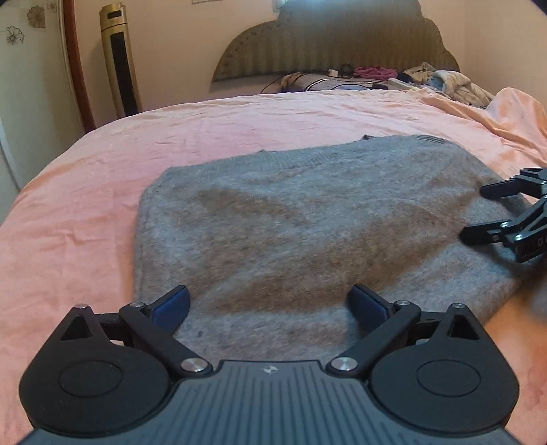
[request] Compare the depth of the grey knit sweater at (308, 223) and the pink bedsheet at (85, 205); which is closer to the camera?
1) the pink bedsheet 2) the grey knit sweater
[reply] 2
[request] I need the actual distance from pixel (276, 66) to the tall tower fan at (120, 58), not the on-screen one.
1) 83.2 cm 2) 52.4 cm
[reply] 1
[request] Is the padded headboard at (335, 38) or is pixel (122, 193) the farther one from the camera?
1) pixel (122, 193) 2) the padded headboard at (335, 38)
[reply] 2
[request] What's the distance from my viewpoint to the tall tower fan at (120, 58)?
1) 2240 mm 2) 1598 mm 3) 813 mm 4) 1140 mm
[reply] 3
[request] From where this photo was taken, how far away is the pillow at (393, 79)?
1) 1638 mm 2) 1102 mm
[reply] 2
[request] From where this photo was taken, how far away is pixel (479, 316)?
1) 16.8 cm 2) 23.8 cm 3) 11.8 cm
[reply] 3
